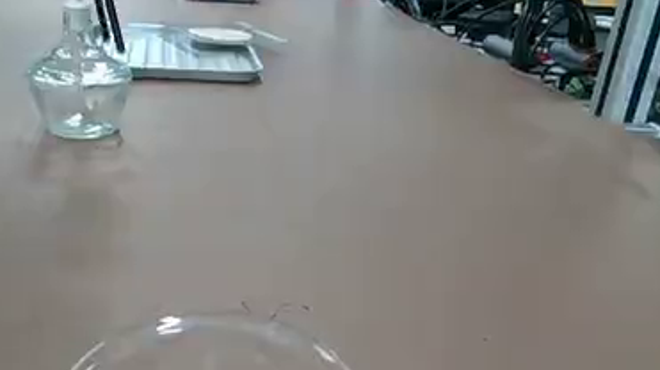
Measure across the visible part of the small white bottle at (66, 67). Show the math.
Actual size ≈ 6.2 cm
Opposite edges: (31, 85), (106, 48)
Size in the image = √((106 - 31)² + (85 - 48)²) = 84 px
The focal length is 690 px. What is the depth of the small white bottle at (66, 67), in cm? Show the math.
Distance from the camera = focal length × actual size / size in the image = 690 × 6.2 / 84 = 50.9 cm
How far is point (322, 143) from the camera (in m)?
0.56
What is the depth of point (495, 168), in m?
0.53
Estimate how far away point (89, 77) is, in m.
0.50
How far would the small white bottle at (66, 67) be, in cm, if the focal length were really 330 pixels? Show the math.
Distance from the camera = focal length × actual size / size in the image = 330 × 6.2 / 84 = 24.4 cm
